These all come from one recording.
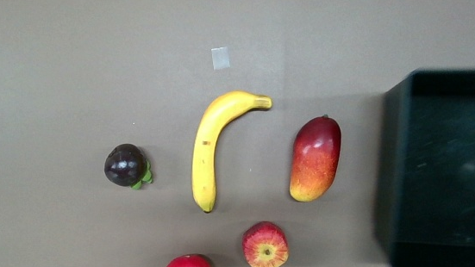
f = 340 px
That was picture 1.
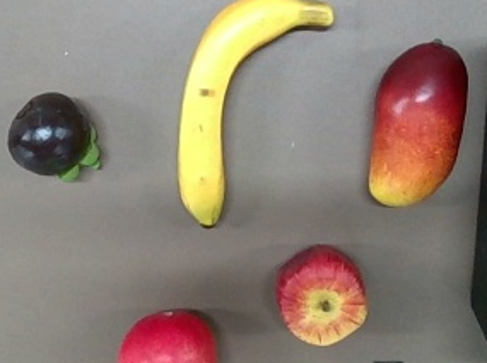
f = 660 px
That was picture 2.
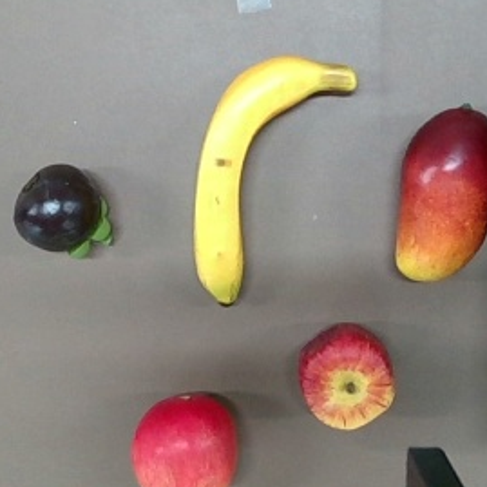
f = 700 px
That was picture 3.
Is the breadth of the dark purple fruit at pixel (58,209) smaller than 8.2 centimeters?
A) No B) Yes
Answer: B)
